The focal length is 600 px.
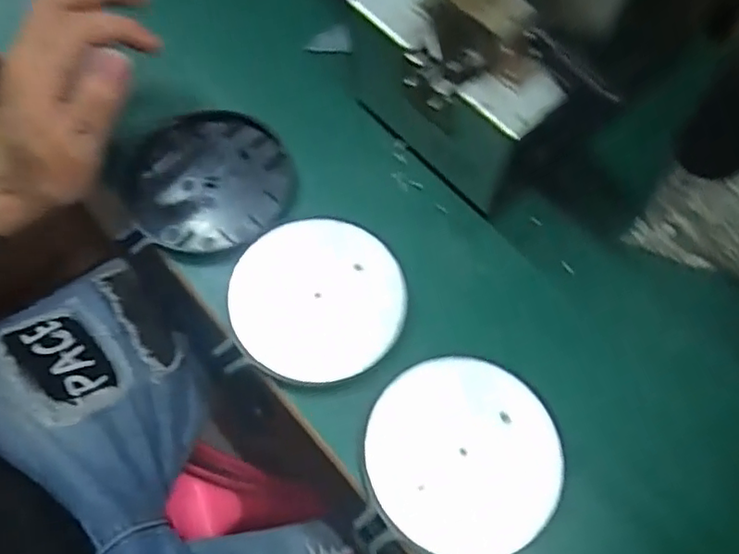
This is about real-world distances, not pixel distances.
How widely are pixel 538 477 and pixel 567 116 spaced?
180mm

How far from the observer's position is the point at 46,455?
0.430m

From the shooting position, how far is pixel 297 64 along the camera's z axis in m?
0.436

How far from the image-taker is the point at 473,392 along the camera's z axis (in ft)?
1.006

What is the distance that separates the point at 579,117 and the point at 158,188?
254mm

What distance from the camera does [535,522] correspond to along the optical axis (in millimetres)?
279

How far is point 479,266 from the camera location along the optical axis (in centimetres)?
35.1

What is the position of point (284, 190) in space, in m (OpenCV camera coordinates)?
(-0.052, -0.053, 0.367)

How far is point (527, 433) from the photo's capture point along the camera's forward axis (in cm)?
29.9

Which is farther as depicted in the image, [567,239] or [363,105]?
[363,105]

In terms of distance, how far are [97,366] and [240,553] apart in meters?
0.191

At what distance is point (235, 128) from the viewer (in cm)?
38.4

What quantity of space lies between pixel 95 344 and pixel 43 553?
0.578ft

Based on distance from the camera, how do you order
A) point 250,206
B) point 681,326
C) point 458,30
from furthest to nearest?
1. point 250,206
2. point 681,326
3. point 458,30

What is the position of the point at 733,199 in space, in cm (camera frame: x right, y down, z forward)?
(19.9, -4.2, 32.6)

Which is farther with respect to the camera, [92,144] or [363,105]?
[363,105]

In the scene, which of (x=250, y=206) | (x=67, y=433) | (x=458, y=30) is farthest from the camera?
(x=67, y=433)

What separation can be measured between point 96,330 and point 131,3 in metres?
0.267

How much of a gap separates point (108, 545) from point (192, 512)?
0.468ft

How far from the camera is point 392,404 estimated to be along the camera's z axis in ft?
1.003

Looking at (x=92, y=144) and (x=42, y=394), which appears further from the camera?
(x=42, y=394)

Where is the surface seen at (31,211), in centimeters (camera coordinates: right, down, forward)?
(-19.7, -3.8, 34.9)

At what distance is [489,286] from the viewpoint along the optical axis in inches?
13.67
